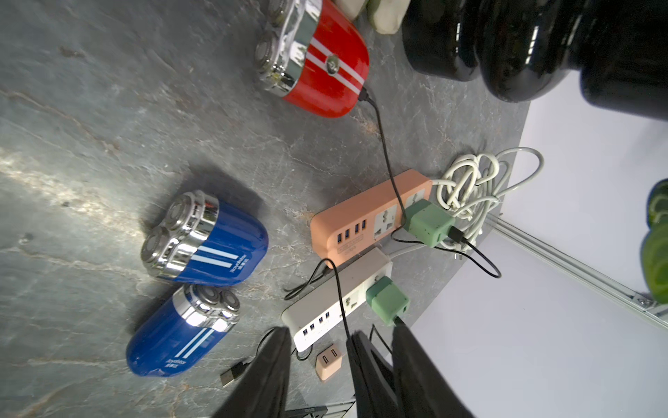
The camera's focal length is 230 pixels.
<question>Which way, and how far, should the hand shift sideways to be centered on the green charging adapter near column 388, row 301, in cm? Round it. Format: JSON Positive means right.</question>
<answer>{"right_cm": 7}</answer>
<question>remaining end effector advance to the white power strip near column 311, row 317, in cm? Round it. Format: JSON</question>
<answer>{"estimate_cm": 13}</answer>
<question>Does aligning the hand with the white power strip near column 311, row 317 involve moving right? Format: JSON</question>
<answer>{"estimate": false}</answer>
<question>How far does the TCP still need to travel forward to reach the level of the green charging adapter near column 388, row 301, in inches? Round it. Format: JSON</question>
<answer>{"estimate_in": 6}</answer>
